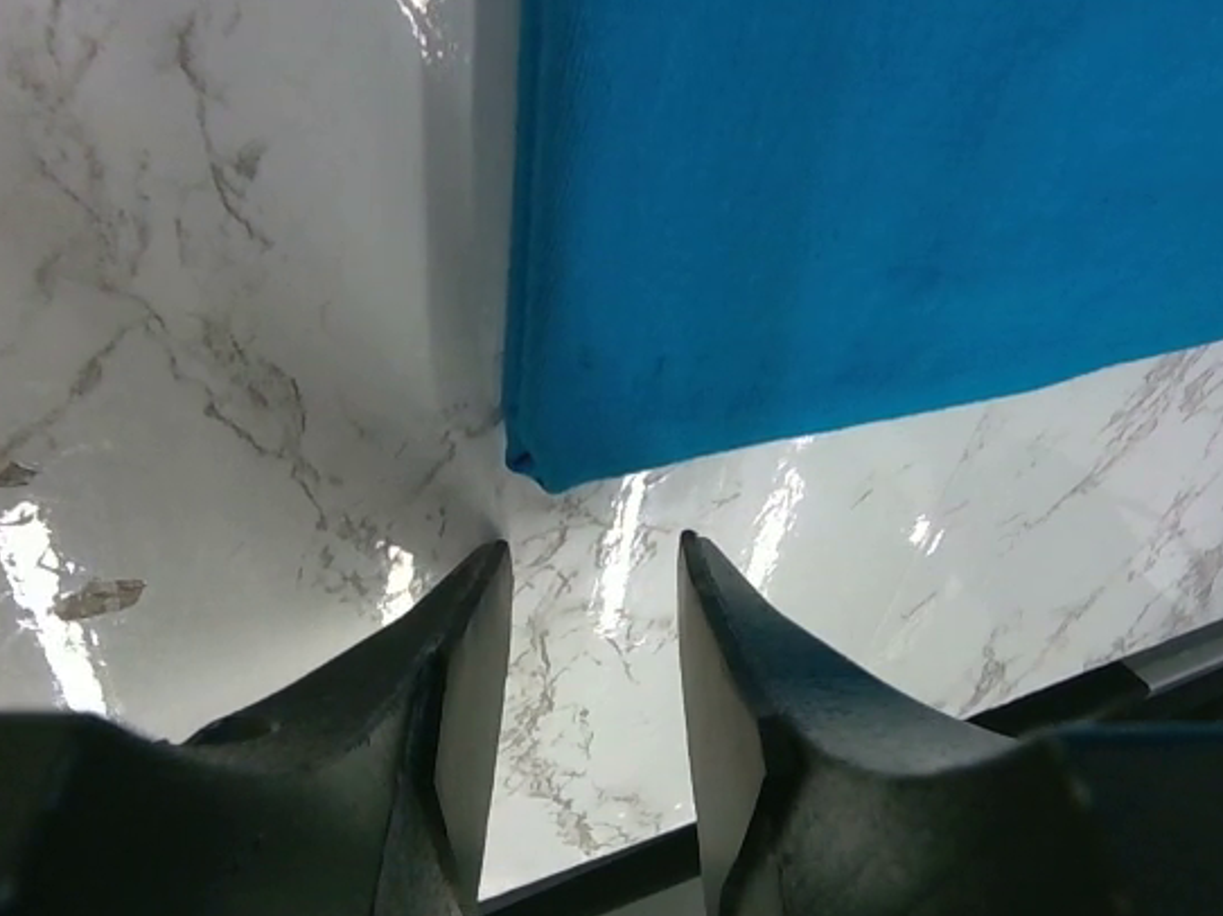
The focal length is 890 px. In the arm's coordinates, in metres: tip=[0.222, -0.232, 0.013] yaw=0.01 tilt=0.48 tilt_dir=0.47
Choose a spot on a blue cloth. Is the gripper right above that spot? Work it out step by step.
Blue cloth: at (863, 165)
Spot straight below the gripper: (568, 534)
Error right in the image ~ 0.039 m
Error up in the image ~ 0.064 m
Image right, in the arm's axes = (cos(yaw), sin(yaw)) = (cos(0.01), sin(0.01)) = (1.000, 0.010)
Image up, in the arm's axes = (-sin(yaw), cos(yaw)) = (-0.010, 1.000)
Move = error right * image right + error up * image up = 0.039 * (1.000, 0.010) + 0.064 * (-0.010, 1.000) = (0.038, 0.064) m
Target = tip + move = (0.222, -0.232) + (0.038, 0.064) = (0.260, -0.168) m
Length of the move = sqrt(0.038**2 + 0.064**2) = 0.074 m
Lined up (within 0.02 m)? 0.074 >= 0.02, so no
